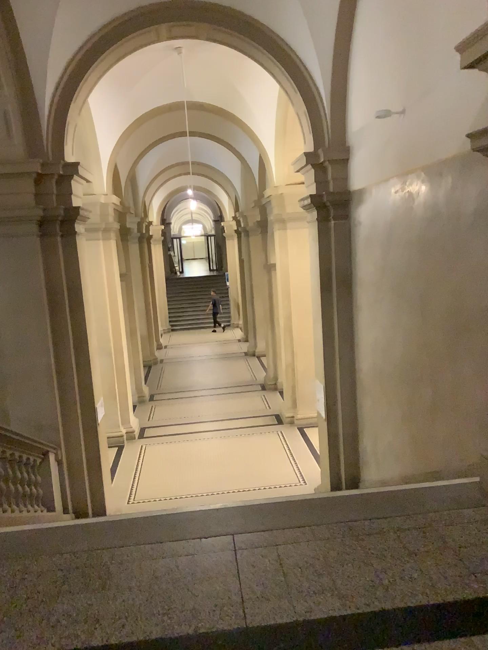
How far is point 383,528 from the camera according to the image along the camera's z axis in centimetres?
275

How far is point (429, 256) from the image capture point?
4207mm

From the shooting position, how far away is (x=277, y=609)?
2.20 metres

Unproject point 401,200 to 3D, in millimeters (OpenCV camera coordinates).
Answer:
(1338, -1048, 4629)

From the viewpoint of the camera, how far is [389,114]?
14.7 feet

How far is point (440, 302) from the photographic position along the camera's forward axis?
411 cm

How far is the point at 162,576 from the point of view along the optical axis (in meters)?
2.46

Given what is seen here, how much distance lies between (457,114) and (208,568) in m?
3.21

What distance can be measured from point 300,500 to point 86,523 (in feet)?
3.88

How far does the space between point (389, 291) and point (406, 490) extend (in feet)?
7.54

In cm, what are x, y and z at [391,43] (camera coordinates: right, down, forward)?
(118, -225, 435)

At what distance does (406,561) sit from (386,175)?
3.32 meters

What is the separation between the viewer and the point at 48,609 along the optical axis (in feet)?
7.52

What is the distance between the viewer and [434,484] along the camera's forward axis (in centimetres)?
317

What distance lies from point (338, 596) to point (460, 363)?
2267 millimetres

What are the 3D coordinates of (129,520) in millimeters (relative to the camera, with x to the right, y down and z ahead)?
(-636, 1089, 2984)

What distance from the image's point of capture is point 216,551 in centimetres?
264
